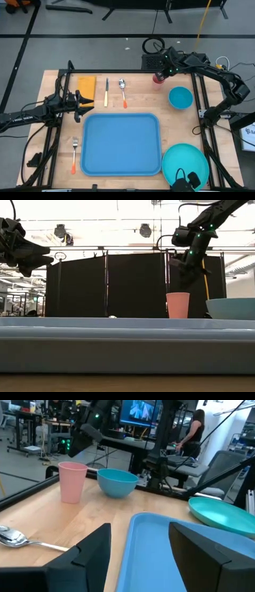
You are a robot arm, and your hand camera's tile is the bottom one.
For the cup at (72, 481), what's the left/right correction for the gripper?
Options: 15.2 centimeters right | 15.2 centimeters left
15.2 centimeters left

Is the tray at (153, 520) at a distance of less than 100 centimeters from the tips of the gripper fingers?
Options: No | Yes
Yes

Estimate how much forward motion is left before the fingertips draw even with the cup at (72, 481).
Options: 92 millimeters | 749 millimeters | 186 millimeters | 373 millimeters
373 millimeters

